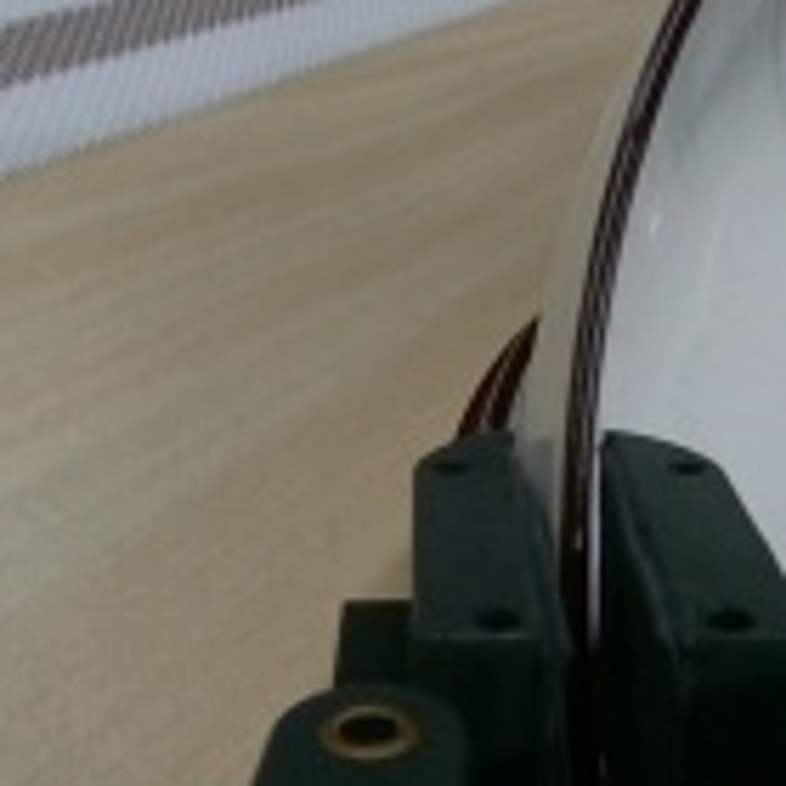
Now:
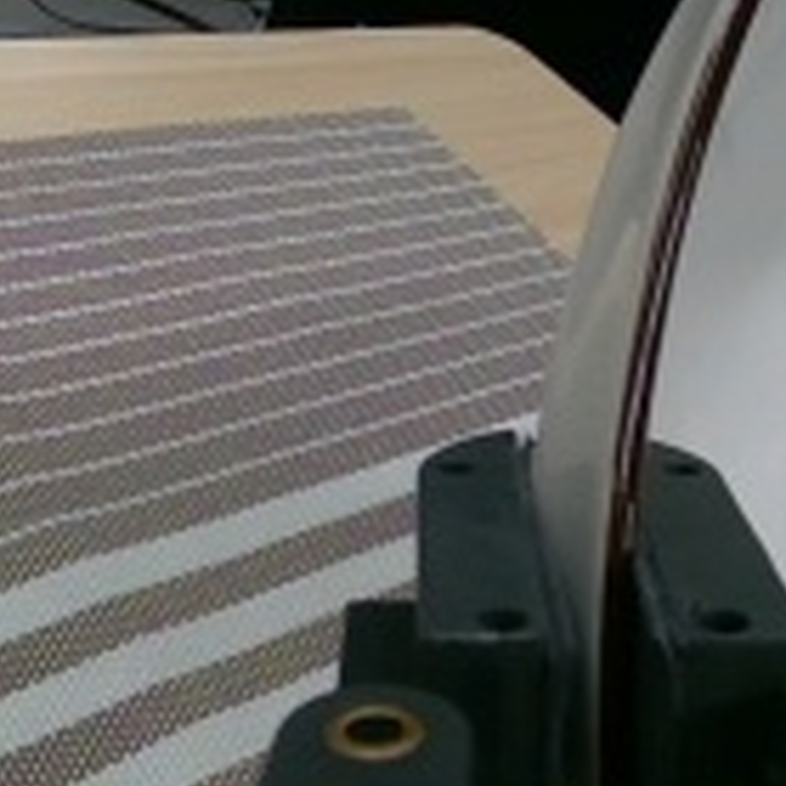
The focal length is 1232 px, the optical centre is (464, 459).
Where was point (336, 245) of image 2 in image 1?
out of view
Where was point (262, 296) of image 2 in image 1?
out of view
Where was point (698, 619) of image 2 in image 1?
on the gripper
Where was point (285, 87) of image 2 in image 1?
out of view
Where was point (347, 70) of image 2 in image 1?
out of view
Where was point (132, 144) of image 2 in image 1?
out of view
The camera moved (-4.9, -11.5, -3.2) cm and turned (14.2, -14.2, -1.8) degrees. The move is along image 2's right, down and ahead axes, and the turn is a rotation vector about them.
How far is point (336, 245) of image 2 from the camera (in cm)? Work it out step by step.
Same point in image 1: out of view, so can't triangulate
Depth by eye ≈ 38.7 cm
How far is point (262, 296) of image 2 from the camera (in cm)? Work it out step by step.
Same point in image 1: out of view, so can't triangulate
Depth by eye ≈ 35.5 cm
